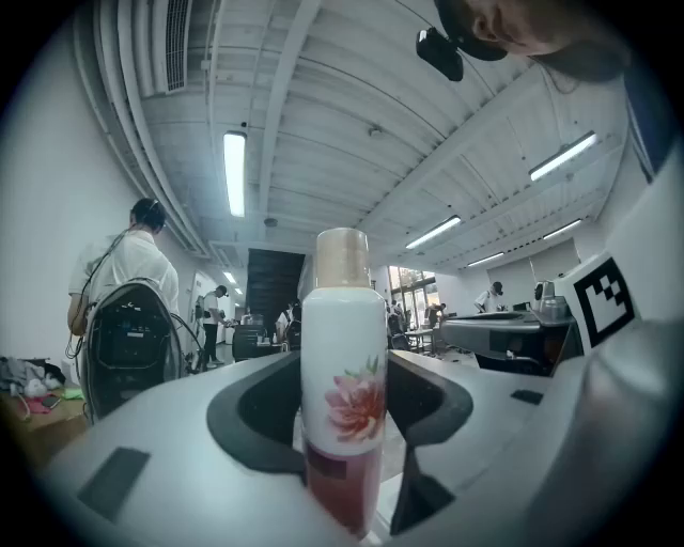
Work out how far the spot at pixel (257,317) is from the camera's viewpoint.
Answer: About 4.03m.
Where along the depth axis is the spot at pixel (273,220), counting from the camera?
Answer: About 2.20m.
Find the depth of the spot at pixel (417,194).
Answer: About 2.36m.
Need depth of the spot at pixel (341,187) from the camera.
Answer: About 2.22m.
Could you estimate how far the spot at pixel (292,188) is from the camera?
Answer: About 2.15m.
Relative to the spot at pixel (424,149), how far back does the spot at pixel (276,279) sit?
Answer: About 3.07m.
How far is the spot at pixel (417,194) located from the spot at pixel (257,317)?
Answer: About 4.68m.
